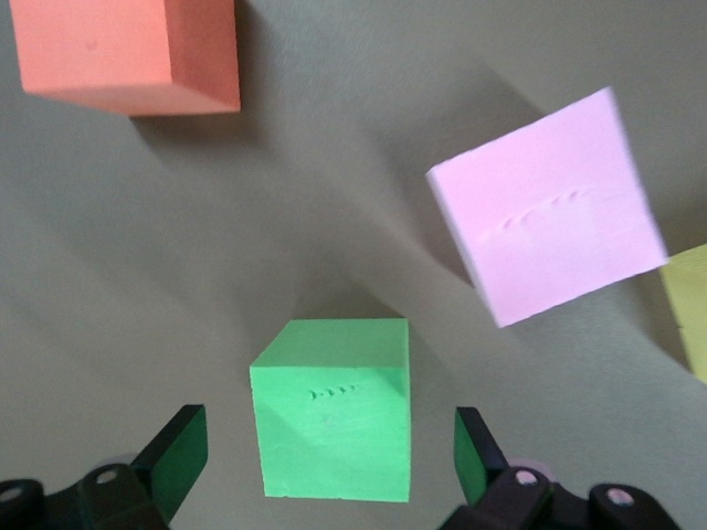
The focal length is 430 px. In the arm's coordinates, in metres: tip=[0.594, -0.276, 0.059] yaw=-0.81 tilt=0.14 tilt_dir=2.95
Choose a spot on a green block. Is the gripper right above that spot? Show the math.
Green block: pixel (331, 425)
Spot straight below the gripper: (332, 423)
Error right in the picture ≈ -0.001 m
Error up in the picture ≈ -0.001 m
Picture right, in the arm's axes = (cos(yaw), sin(yaw)) = (cos(-0.81), sin(-0.81)) = (0.689, -0.724)
Picture up, in the arm's axes = (-sin(yaw), cos(yaw)) = (0.724, 0.689)
Move = error right · picture right + error up · picture up = -0.001 · (0.689, -0.724) + (-0.001) · (0.724, 0.689) = (-0.001, 0.000) m
Target = tip + move = (0.594, -0.276) + (-0.001, 0.000) = (0.593, -0.276) m
Distance to move = √((-0.001)² + 0.000²) = 0.001 m
Lined up (within 0.02 m)? 0.001 < 0.02, so yes
